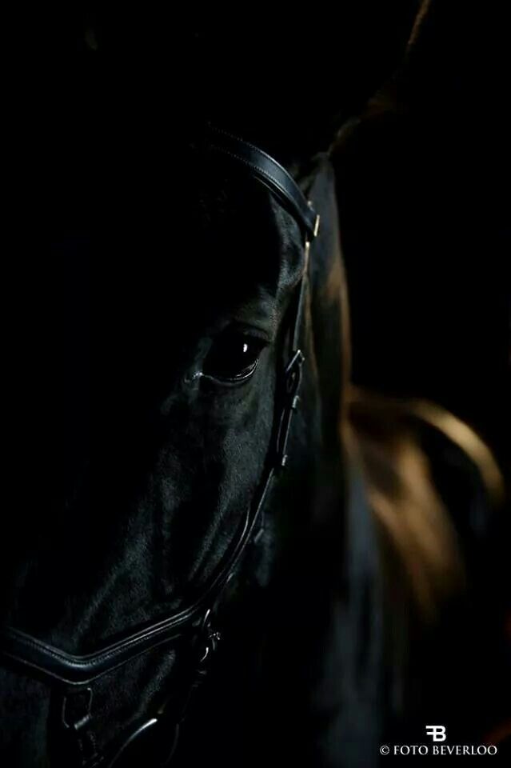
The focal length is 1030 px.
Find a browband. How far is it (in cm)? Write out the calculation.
Position in the image: (267, 177)
Opposite edges: (209, 126), (317, 224)
Size in the image = √((317 − 209)² + (224 − 126)²) = 146 px
Physical size ≈ 12.0 cm
Depth = focal length × physical size / size in the image = 1030 × 12.0 / 146 = 84.7 cm
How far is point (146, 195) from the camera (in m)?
0.798
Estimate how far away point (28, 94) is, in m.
0.887
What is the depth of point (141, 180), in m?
0.805
